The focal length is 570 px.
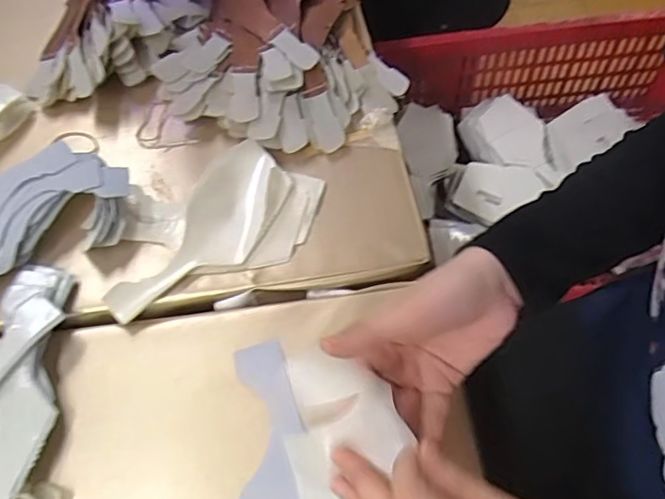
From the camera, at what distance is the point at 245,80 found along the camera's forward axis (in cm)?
50.7

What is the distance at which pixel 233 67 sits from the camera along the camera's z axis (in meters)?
0.513

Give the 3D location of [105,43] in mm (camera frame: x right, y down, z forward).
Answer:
(-215, -195, 514)

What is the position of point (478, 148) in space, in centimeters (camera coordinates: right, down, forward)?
(22.1, -15.5, 88.1)

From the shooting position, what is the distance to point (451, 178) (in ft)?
2.691

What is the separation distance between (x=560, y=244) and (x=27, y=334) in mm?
378

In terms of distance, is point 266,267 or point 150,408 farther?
point 266,267

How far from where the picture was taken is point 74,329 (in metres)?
0.448

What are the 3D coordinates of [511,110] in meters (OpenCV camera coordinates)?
(0.273, -0.215, 0.885)

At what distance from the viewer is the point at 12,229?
0.443 m

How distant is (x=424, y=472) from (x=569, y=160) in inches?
26.56

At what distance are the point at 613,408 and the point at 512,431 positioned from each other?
0.086 meters

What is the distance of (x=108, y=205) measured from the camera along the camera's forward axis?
45.2cm

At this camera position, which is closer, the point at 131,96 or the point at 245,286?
the point at 245,286

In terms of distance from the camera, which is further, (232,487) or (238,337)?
(238,337)

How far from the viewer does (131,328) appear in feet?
1.456

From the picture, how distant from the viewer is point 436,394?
36.7cm

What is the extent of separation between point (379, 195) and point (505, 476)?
0.243 metres

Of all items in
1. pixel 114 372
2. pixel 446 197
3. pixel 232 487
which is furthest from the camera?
pixel 446 197

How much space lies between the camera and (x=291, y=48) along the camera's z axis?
0.514 m

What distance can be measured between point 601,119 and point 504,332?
620 millimetres

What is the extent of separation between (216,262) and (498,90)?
0.633 meters

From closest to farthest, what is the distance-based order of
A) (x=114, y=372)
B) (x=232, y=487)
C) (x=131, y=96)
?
(x=232, y=487) → (x=114, y=372) → (x=131, y=96)
